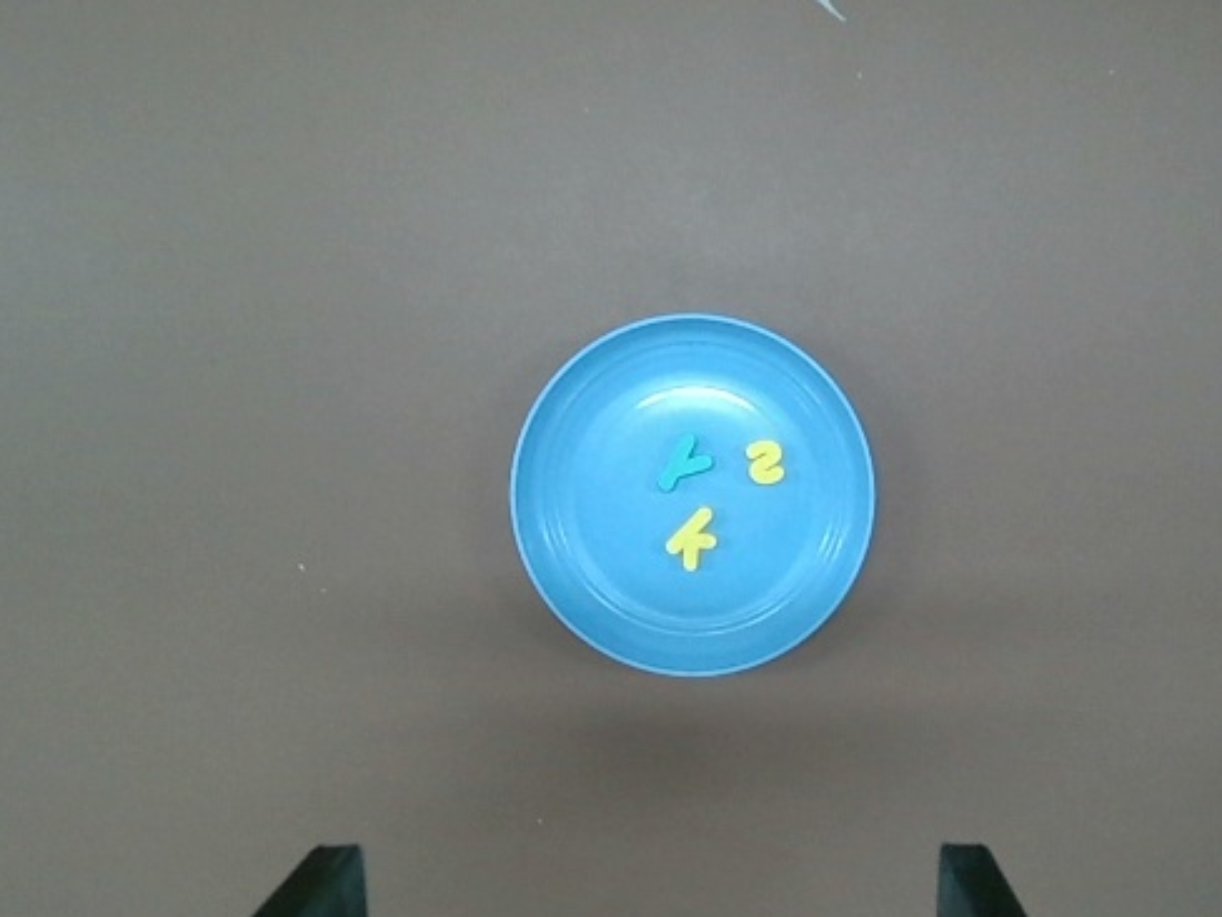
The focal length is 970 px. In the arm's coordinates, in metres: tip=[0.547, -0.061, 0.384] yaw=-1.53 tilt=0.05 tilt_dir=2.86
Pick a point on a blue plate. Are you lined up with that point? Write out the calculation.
Blue plate: pixel (694, 482)
Where the gripper would land: (709, 517)
Error right in the picture ~ -0.008 m
Error up in the picture ~ 0.020 m
Picture right, in the arm's axes = (cos(yaw), sin(yaw)) = (cos(-1.53), sin(-1.53)) = (0.041, -0.999)
Picture up, in the arm's axes = (-sin(yaw), cos(yaw)) = (0.999, 0.041)
Move = error right * picture right + error up * picture up = -0.008 * (0.041, -0.999) + 0.020 * (0.999, 0.041) = (0.020, 0.009) m
Target = tip + move = (0.547, -0.061) + (0.020, 0.009) = (0.567, -0.052) m
Length of the move = sqrt(0.020**2 + 0.009**2) = 0.022 m
Lined up (within 0.02 m)? 0.022 >= 0.02, so no
